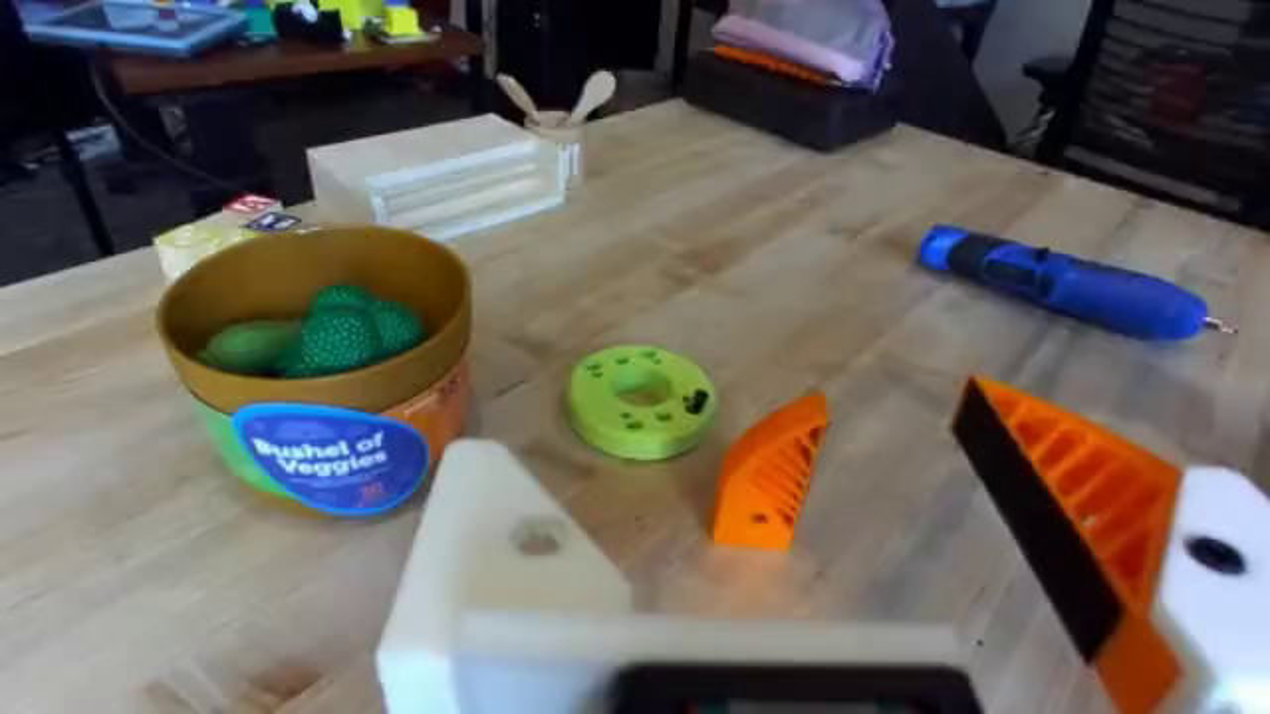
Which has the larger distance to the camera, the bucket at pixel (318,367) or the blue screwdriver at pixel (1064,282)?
blue screwdriver
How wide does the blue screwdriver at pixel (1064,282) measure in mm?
44
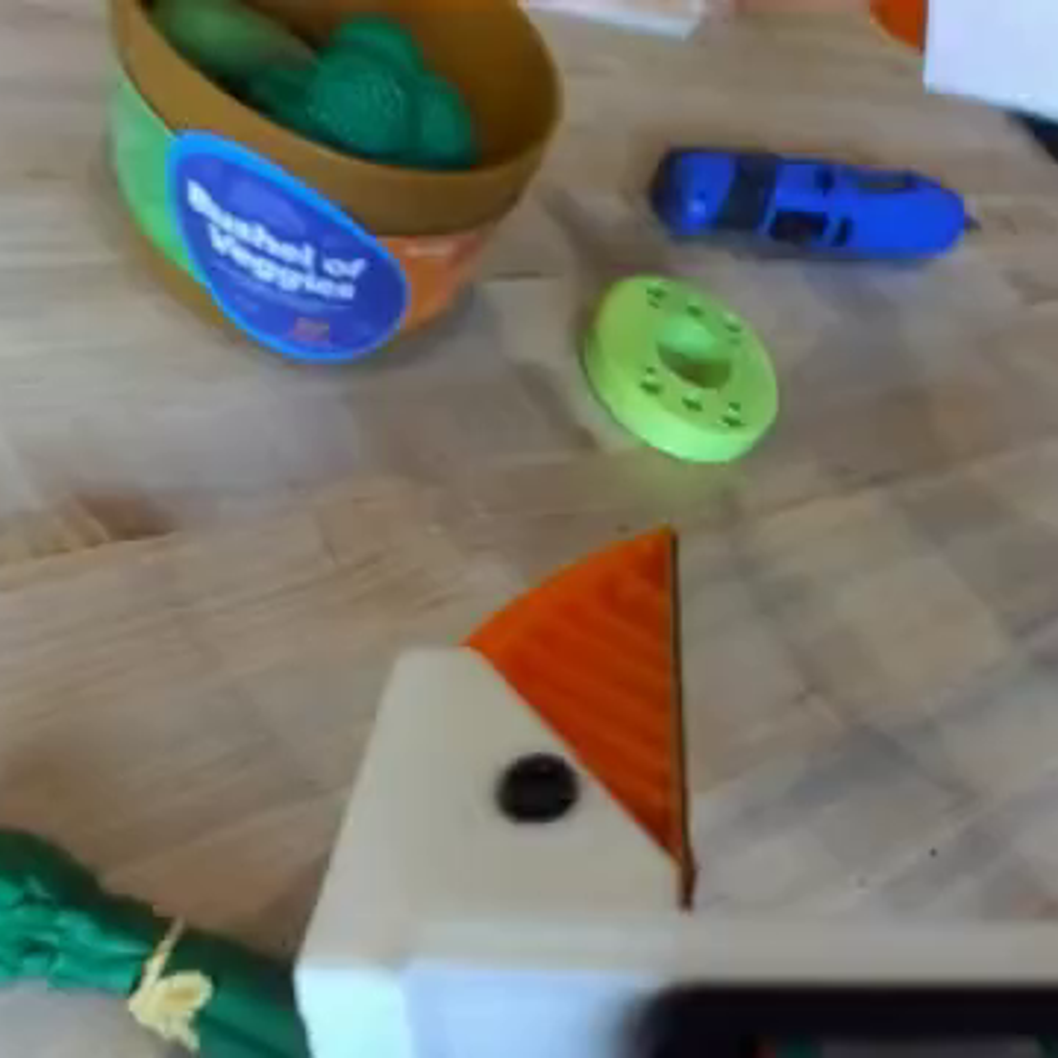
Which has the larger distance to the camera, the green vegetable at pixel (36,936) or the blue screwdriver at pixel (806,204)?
blue screwdriver
